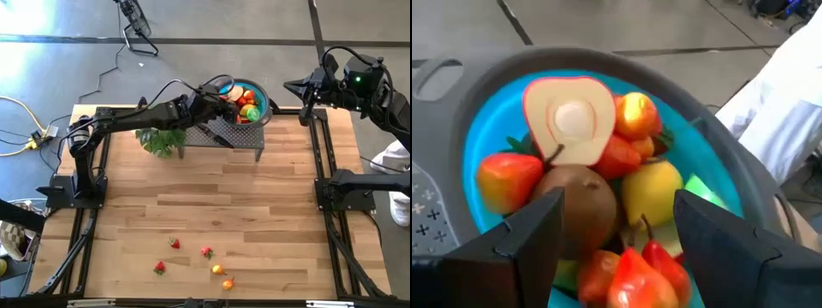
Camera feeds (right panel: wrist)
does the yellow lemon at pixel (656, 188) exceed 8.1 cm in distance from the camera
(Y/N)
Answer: Y
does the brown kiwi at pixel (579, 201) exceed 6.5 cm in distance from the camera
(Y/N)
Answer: Y
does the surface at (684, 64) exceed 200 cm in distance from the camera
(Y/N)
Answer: Y
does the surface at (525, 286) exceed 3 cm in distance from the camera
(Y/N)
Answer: Y
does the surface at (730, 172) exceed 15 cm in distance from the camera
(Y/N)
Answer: Y
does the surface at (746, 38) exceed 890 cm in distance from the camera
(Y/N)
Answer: N
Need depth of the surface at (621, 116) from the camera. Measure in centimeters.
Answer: 18.3 cm
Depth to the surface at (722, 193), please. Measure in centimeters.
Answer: 21.0 cm
